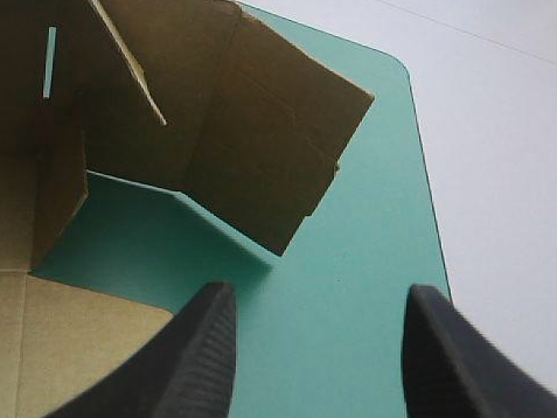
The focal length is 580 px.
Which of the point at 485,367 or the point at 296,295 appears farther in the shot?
the point at 296,295

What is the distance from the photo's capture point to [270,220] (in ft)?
1.359

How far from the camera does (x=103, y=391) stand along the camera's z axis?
0.083 m

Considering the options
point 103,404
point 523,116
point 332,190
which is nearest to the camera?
point 103,404

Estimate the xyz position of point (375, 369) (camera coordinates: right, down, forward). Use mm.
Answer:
(70, 116, 424)

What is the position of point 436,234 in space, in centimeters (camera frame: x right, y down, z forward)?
(14.5, 2.3, 52.7)

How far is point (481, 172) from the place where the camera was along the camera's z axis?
1.998 feet

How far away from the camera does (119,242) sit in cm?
41.7

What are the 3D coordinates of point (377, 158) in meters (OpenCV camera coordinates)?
(0.098, -0.050, 0.563)

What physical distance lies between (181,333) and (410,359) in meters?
0.046

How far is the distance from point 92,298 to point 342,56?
39.8 centimetres

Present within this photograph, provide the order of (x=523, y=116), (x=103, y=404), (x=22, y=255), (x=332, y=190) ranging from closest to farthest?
(x=103, y=404), (x=22, y=255), (x=332, y=190), (x=523, y=116)

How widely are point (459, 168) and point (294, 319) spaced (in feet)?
0.905

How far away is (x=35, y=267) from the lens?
0.384 meters

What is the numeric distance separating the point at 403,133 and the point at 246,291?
27.1 centimetres

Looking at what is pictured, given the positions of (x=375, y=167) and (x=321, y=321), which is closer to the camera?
(x=321, y=321)

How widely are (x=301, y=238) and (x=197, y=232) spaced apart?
8.5 centimetres

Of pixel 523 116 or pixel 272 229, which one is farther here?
pixel 523 116

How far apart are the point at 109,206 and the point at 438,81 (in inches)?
17.53

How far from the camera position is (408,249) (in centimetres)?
50.3

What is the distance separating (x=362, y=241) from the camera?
49.3cm

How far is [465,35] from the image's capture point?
800 millimetres

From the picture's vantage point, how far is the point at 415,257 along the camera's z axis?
0.500 meters
